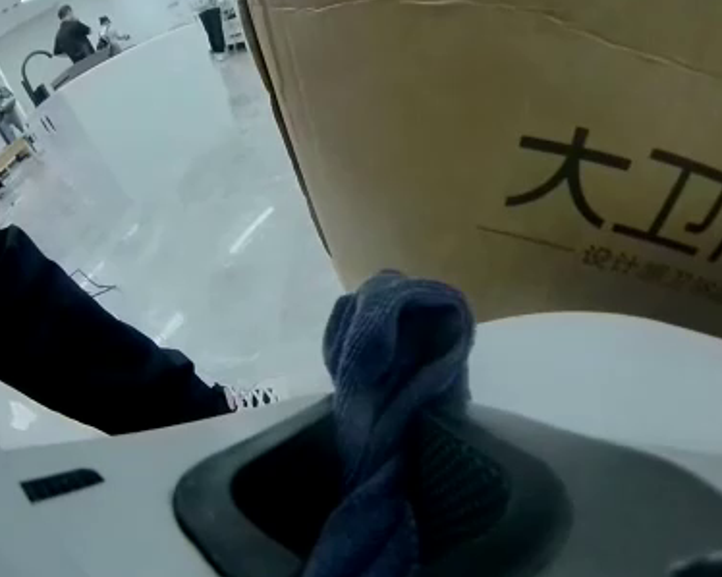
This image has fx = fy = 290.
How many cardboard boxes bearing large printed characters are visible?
One box.
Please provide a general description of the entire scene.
A twisted dark blue cloth is seen in front of a dark-rimmed opening in a smooth, pale surface, with a large brown cardboard box bearing black Chinese characters behind it. A person's dark-clad leg and laced shoe are visible on the left. The background shows a bright indoor space with a glossy floor and other people farther away.
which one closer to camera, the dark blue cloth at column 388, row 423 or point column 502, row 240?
the dark blue cloth at column 388, row 423
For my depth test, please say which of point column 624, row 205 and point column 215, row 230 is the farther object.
point column 215, row 230
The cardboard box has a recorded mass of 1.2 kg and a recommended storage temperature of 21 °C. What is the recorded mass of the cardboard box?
The recorded mass of the cardboard box is 1.2 kg.
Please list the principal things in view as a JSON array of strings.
["dark blue cloth", "cardboard box", "pale surface with a dark-rimmed opening", "leg in dark trousers", "laced shoe", "glossy floor", "people in the background"]
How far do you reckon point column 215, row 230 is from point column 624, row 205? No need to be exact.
100 cm
